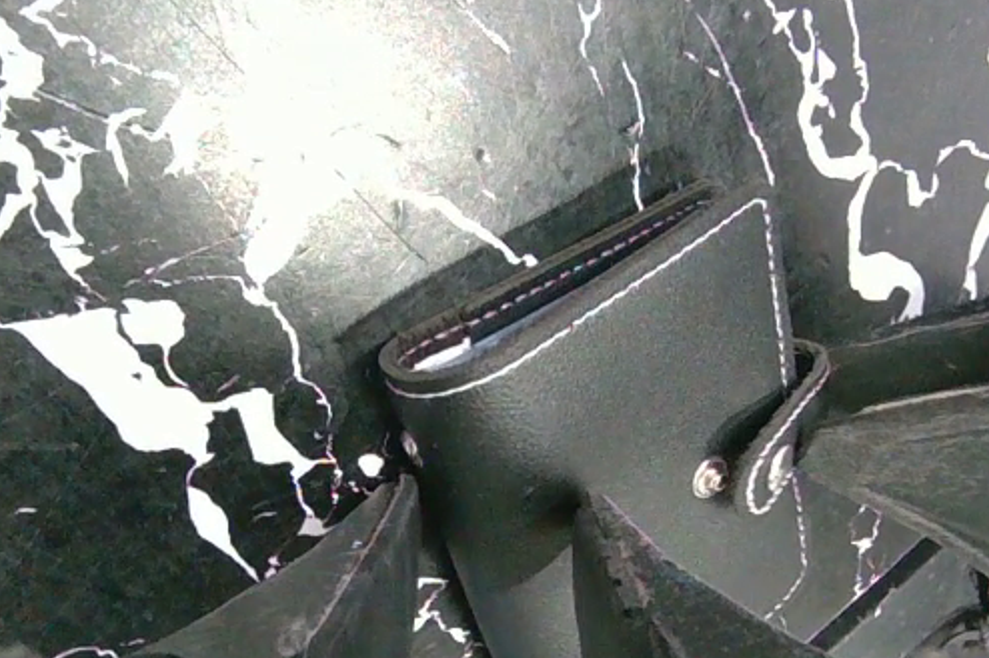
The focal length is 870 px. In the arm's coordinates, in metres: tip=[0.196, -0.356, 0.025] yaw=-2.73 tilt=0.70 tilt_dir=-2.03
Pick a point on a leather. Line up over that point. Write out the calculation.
Leather: at (621, 379)
Where the gripper would land: (489, 499)
Offset right in the picture: about 0.019 m
Offset up in the picture: about 0.022 m
Picture right, in the arm's axes = (cos(yaw), sin(yaw)) = (cos(-2.73), sin(-2.73)) = (-0.916, -0.400)
Picture up, in the arm's axes = (-sin(yaw), cos(yaw)) = (0.400, -0.916)
Move = offset right * picture right + offset up * picture up = 0.019 * (-0.916, -0.400) + 0.022 * (0.400, -0.916) = (-0.009, -0.028) m
Target = tip + move = (0.196, -0.356) + (-0.009, -0.028) = (0.187, -0.384) m
Distance to move = sqrt((-0.009)^2 + (-0.028)^2) = 0.029 m
Lined up before the move (within 0.02 m)? 0.029 >= 0.02, so no
